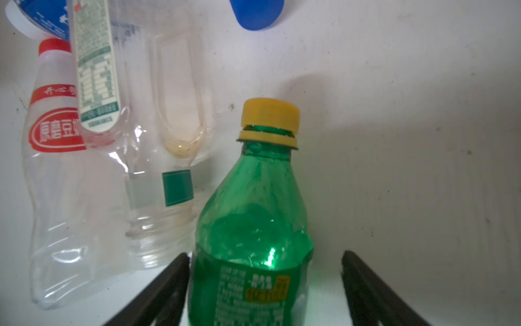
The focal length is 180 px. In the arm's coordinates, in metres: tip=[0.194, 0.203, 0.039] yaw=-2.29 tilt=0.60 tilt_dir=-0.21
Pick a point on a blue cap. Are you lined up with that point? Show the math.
Blue cap: at (257, 14)
Spot straight below the gripper: (265, 263)
Gap right in the image ≈ -0.008 m
Gap up in the image ≈ 0.132 m
Image right, in the arm's axes = (cos(yaw), sin(yaw)) = (cos(-2.29), sin(-2.29)) = (-0.659, -0.752)
Image up, in the arm's axes = (-sin(yaw), cos(yaw)) = (0.752, -0.659)
Move = gap right * image right + gap up * image up = -0.008 * (-0.659, -0.752) + 0.132 * (0.752, -0.659) = (0.105, -0.081) m
Goal = tip + move = (0.194, 0.203) + (0.105, -0.081) = (0.299, 0.122) m
Distance to move = sqrt(0.105^2 + (-0.081)^2) = 0.133 m
Lined up (within 0.02 m)? 0.133 >= 0.02, so no
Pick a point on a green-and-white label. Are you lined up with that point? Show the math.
Green-and-white label: at (98, 94)
Spot straight below the gripper: (265, 263)
Gap right in the image ≈ -0.089 m
Gap up in the image ≈ 0.085 m
Image right, in the arm's axes = (cos(yaw), sin(yaw)) = (cos(-2.29), sin(-2.29)) = (-0.659, -0.752)
Image up, in the arm's axes = (-sin(yaw), cos(yaw)) = (0.752, -0.659)
Move = gap right * image right + gap up * image up = -0.089 * (-0.659, -0.752) + 0.085 * (0.752, -0.659) = (0.123, 0.011) m
Goal = tip + move = (0.194, 0.203) + (0.123, 0.011) = (0.317, 0.214) m
Distance to move = sqrt(0.123^2 + 0.011^2) = 0.123 m
Lined up (within 0.02 m)? 0.123 >= 0.02, so no
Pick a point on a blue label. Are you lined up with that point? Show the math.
Blue label: at (55, 26)
Spot straight below the gripper: (265, 263)
Gap right in the image ≈ -0.169 m
Gap up in the image ≈ 0.149 m
Image right, in the arm's axes = (cos(yaw), sin(yaw)) = (cos(-2.29), sin(-2.29)) = (-0.659, -0.752)
Image up, in the arm's axes = (-sin(yaw), cos(yaw)) = (0.752, -0.659)
Move = gap right * image right + gap up * image up = -0.169 * (-0.659, -0.752) + 0.149 * (0.752, -0.659) = (0.223, 0.029) m
Goal = tip + move = (0.194, 0.203) + (0.223, 0.029) = (0.417, 0.232) m
Distance to move = sqrt(0.223^2 + 0.029^2) = 0.225 m
Lined up (within 0.02 m)? 0.225 >= 0.02, so no
